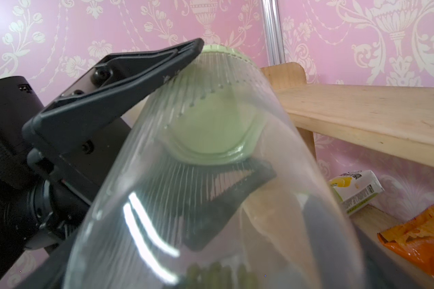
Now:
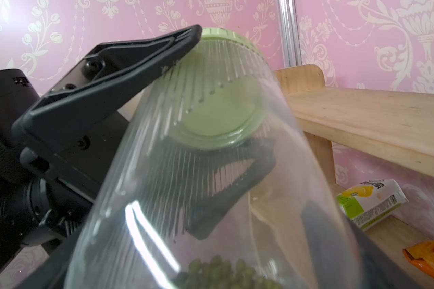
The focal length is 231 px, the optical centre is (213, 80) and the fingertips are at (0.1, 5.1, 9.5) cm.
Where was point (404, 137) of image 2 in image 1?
[370, 122]
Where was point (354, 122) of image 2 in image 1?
[328, 112]
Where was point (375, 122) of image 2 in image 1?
[347, 111]
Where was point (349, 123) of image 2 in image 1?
[323, 113]
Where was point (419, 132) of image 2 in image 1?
[384, 117]
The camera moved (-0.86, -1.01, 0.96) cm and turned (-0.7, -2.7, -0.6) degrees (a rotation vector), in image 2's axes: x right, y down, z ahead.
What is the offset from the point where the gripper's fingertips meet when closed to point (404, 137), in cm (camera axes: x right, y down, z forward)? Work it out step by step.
In image 1: (370, 122)
Lens distortion: small
Without the rotation = (370, 122) rotated by (0.7, 2.7, 0.6) degrees = (386, 122)
Parallax in x = 386 - 404 = -18 px
Pixels from centre = 386 - 213 = 173 px
Depth = (focal length * move right - pixels from centre * move ahead) / parallax = (231 * (-0.86) - 173 * 0.96) / (-18) = (-198.66 - 166.08) / (-18) = -364.74 / (-18) = 20.3 cm
Right of the camera: about 16.8 cm
Down from the camera: about 4.8 cm
From the fingertips = (right, down, depth) - fingertips = (16.8, 4.8, 20.3) - (0.1, 5.1, 9.5) = (16.7, -0.3, 10.8) cm
Between the fingers? no
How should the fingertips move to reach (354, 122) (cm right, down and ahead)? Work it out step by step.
In image 1: (328, 112)
Lens distortion: small
Without the rotation = (328, 112) rotated by (0.7, 2.7, 0.6) degrees = (341, 111)
Parallax in x = 341 - 354 = -13 px
Pixels from centre = 341 - 213 = 128 px
Depth = (focal length * move right - pixels from centre * move ahead) / parallax = (231 * (-0.86) - 128 * 0.96) / (-13) = (-198.66 - 122.88) / (-13) = -321.54 / (-13) = 24.7 cm
Right of the camera: about 15.1 cm
Down from the camera: about 4.3 cm
From the fingertips = (right, down, depth) - fingertips = (15.1, 4.3, 24.7) - (0.1, 5.1, 9.5) = (15.0, -0.8, 15.2) cm
Between the fingers? no
